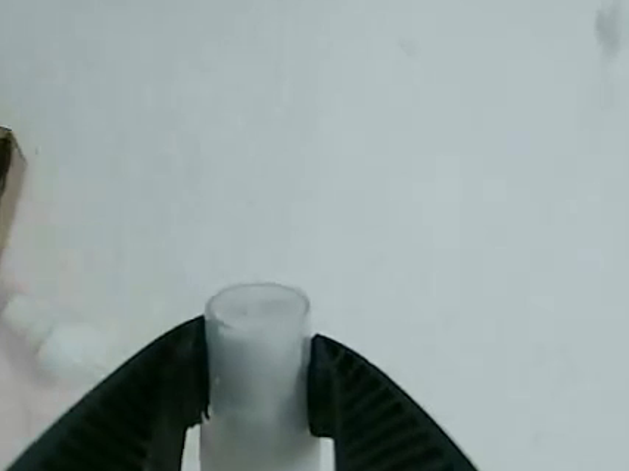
**Between pixel (158, 324) and pixel (489, 103), which is at greater depth?**
pixel (489, 103)

**From this vantage point, how far off is pixel (389, 293)? I need it in centimetres.**
35.3 centimeters

**Which is farther out, pixel (566, 358) or pixel (139, 243)?**
pixel (566, 358)

**In the actual world, pixel (158, 324) is how far from pixel (566, 358)? I need it in centimetres.**
22.7 centimeters

**I'm wondering how far pixel (139, 243) is from pixel (489, 103). I need it in centimetres.**
21.5 centimeters

**Depth of pixel (211, 103) from the viewer? I need it in centimetres.**
34.1 centimeters

**Tell me how far into the scene pixel (317, 252) sits, measured from the camera. I need it in centimetres.**
34.5 centimeters

